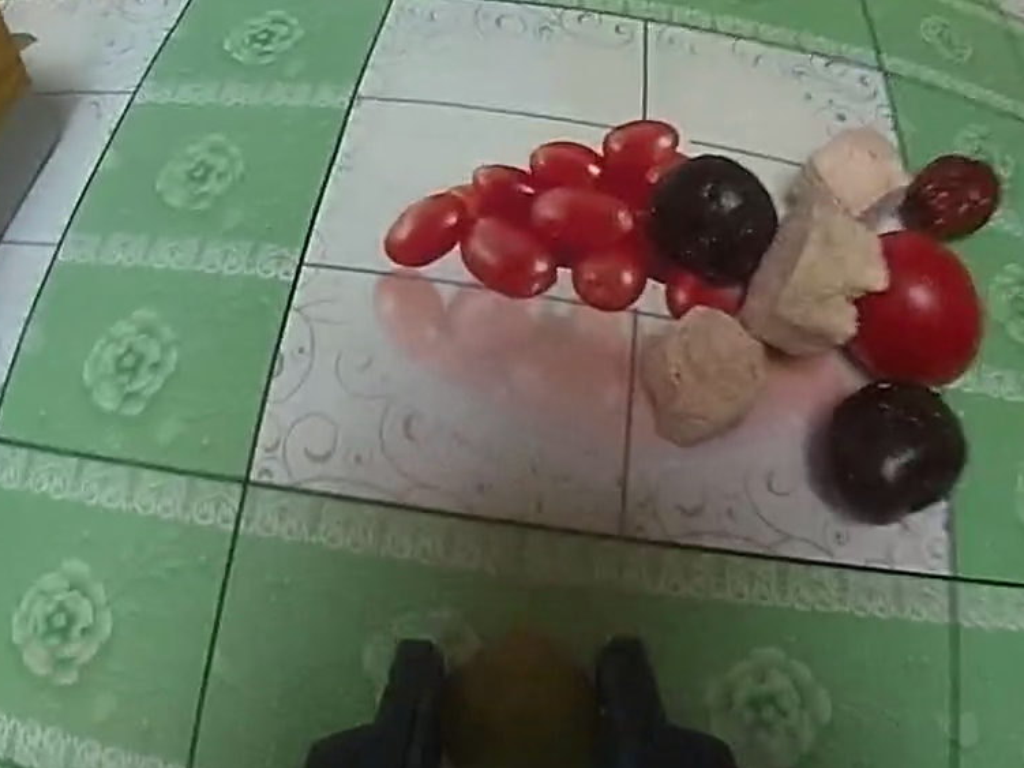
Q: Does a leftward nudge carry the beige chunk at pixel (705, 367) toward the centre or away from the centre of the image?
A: Toward the centre
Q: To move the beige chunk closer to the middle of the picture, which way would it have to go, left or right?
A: Left
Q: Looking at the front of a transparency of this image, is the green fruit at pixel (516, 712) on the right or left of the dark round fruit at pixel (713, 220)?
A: Left
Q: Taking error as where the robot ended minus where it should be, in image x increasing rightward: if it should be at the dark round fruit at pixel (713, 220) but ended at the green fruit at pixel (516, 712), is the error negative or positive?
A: Negative
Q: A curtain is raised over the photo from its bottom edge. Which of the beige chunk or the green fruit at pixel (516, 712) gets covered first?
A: The green fruit
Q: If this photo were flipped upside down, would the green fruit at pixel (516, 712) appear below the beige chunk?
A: No
